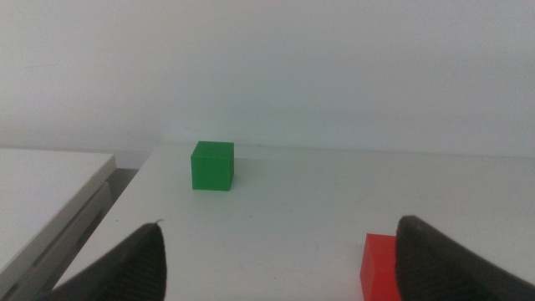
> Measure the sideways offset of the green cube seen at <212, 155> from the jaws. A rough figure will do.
8 centimetres to the left
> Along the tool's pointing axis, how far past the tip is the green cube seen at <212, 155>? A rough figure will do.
37 centimetres
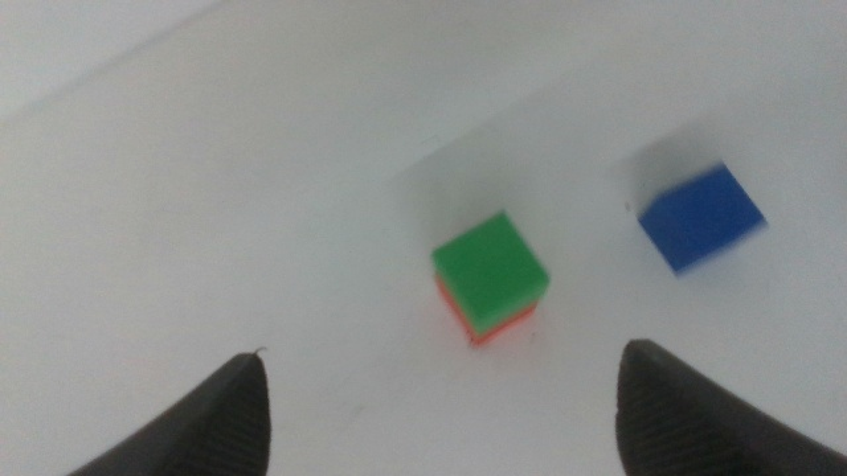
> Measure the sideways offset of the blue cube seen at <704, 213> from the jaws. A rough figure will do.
18 centimetres to the right
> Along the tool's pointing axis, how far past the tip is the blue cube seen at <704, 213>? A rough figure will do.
27 centimetres
